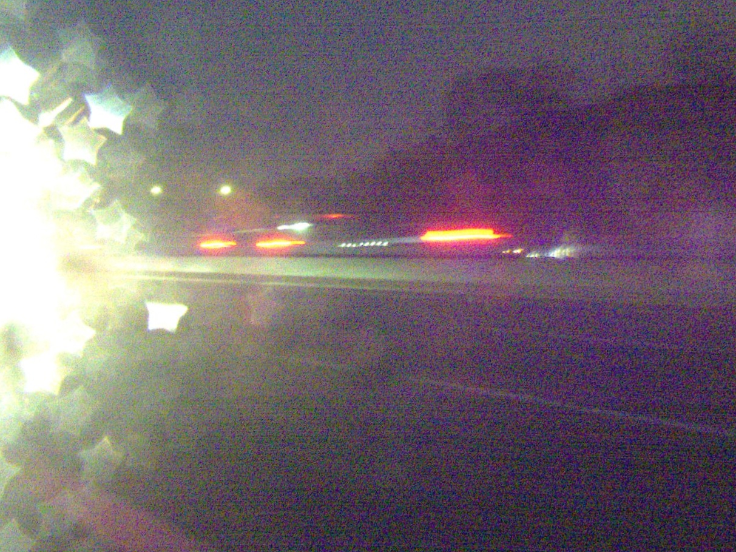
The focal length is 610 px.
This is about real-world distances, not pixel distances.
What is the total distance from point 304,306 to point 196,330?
154 inches

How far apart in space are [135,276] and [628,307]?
65.0ft

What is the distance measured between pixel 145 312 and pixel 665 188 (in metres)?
37.6

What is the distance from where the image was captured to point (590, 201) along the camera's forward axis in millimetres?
46951

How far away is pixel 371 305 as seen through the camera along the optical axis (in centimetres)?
1414

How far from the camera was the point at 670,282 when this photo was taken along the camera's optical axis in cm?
1339

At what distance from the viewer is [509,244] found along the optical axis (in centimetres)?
2016

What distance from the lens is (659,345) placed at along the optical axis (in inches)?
340

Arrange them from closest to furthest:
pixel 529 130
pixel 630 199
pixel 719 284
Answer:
pixel 719 284 < pixel 630 199 < pixel 529 130

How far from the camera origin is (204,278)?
74.3 ft

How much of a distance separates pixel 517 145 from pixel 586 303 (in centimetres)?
5025

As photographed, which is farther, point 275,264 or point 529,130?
point 529,130

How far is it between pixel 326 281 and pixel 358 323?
317 inches

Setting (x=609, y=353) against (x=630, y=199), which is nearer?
(x=609, y=353)

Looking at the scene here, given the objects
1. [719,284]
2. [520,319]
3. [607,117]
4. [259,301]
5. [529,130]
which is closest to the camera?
[520,319]

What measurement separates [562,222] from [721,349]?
39673 millimetres

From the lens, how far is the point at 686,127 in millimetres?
46951

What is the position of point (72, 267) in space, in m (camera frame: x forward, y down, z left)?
(29.89, -0.40, 15.41)

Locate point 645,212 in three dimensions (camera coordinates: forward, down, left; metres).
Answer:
(41.52, -4.08, -17.56)

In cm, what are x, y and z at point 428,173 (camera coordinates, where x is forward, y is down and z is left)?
(7469, -1214, -709)

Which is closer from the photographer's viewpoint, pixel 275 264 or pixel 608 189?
pixel 275 264

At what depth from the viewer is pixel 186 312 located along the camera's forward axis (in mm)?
12779

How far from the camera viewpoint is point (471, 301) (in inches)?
616
